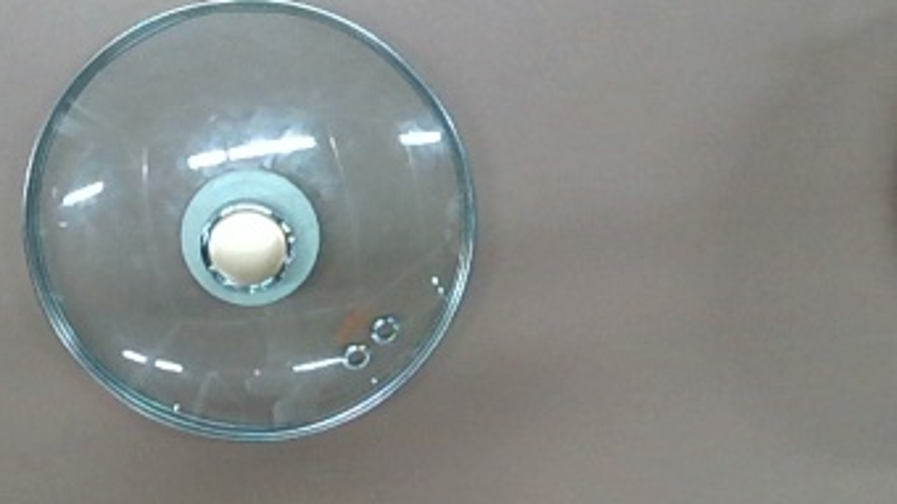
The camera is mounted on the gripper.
> Could a parallel gripper set to 490 millimeters close around the lid at column 251, row 220?
yes
